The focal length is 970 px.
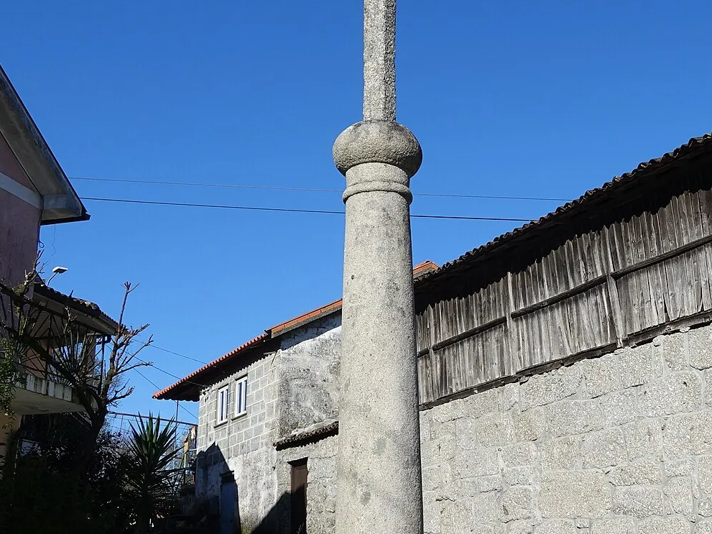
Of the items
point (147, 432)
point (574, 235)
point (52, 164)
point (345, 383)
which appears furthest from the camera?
point (147, 432)

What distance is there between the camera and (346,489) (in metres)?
3.73

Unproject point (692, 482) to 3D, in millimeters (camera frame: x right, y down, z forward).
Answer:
(3155, 2024, 8802)

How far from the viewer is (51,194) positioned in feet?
45.4

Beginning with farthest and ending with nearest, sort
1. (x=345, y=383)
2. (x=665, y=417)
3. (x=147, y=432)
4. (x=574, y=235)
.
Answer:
1. (x=147, y=432)
2. (x=574, y=235)
3. (x=665, y=417)
4. (x=345, y=383)

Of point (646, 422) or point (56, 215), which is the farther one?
point (56, 215)

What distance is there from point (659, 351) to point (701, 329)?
0.66 metres

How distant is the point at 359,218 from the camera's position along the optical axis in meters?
4.05

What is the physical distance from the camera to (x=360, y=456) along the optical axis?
371cm

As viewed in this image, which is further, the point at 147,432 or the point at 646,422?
the point at 147,432

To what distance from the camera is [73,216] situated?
14.0m

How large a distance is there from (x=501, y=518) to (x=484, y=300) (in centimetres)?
284

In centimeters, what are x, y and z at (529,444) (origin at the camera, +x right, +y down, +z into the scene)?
(210, 215, 1157)

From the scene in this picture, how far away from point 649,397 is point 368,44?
6.31 meters

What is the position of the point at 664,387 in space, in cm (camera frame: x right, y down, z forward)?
(306, 120, 936)

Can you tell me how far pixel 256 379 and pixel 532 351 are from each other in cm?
1258

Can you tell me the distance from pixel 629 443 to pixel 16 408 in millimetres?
6860

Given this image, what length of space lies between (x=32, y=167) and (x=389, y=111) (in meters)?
10.2

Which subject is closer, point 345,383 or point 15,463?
point 345,383

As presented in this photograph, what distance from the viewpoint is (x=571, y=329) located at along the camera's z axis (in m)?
11.1

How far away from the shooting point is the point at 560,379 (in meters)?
11.1

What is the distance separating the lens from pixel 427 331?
14316mm

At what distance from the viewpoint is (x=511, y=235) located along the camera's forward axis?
38.8 ft
